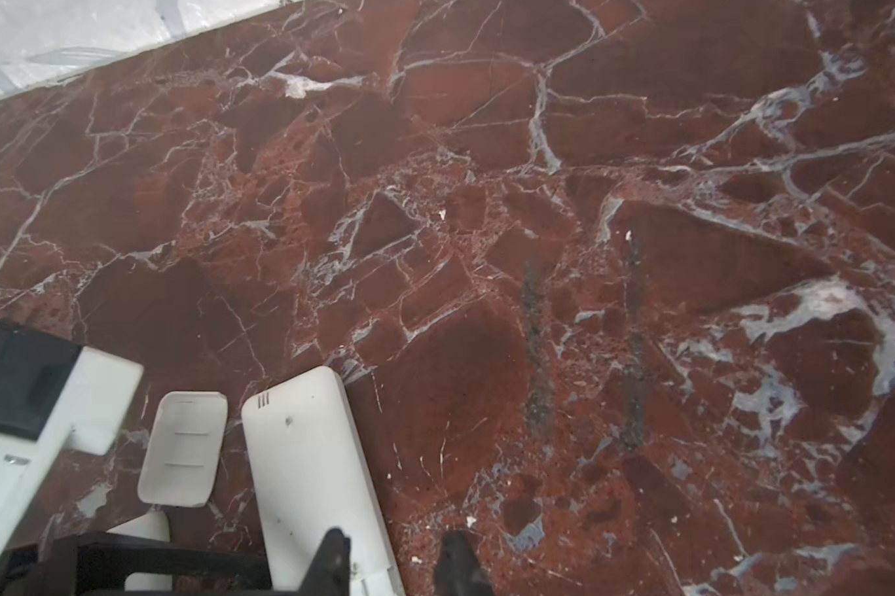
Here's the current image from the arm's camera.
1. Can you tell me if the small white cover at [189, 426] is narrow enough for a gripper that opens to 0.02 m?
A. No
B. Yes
A. No
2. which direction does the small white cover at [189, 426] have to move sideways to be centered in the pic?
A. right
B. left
A. right
